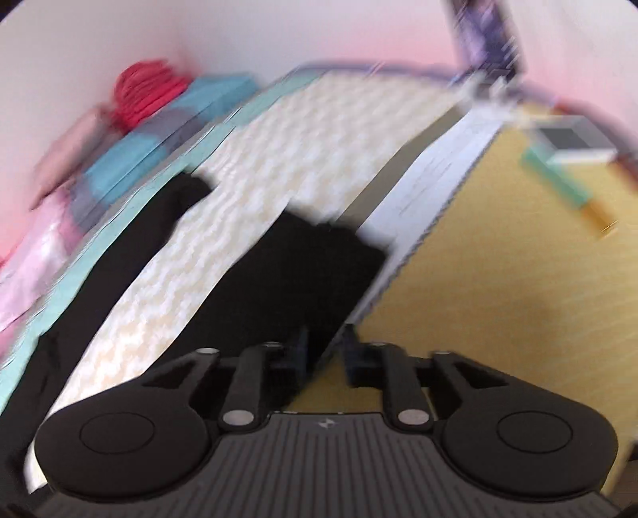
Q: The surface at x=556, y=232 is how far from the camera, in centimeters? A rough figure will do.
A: 17 centimeters
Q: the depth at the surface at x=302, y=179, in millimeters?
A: 285 millimeters
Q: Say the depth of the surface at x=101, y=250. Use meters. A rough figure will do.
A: 0.34 meters
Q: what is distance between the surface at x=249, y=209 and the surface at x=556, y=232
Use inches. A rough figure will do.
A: 11 inches
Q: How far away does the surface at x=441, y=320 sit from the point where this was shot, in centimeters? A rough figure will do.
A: 16 centimeters
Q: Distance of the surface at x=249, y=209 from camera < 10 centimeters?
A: Nope
